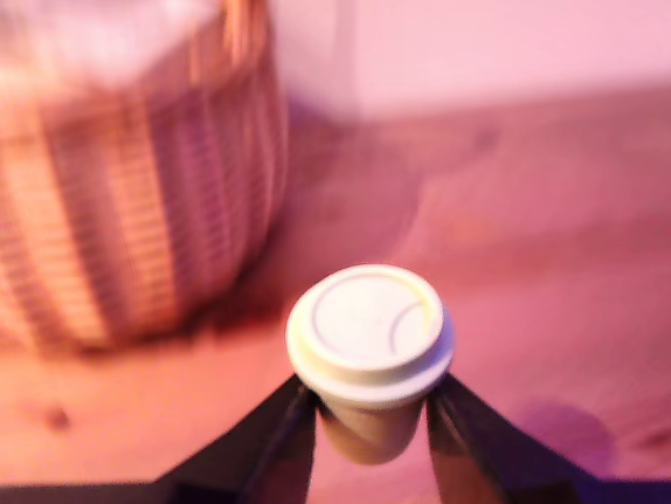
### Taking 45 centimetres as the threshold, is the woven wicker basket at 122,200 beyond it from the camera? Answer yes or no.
No.

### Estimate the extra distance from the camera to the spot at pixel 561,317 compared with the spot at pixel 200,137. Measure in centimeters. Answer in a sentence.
Subtracting the depth of the spot at pixel 200,137 from that of the spot at pixel 561,317 gives 5.3 centimetres.

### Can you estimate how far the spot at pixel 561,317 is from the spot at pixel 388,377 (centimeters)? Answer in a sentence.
Measured in 3D, the distance from the spot at pixel 388,377 to the spot at pixel 561,317 is 18.2 centimetres.

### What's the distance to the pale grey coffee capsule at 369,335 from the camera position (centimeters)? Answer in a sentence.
Along the camera's viewing axis, the pale grey coffee capsule at 369,335 is 10.9 centimetres out.

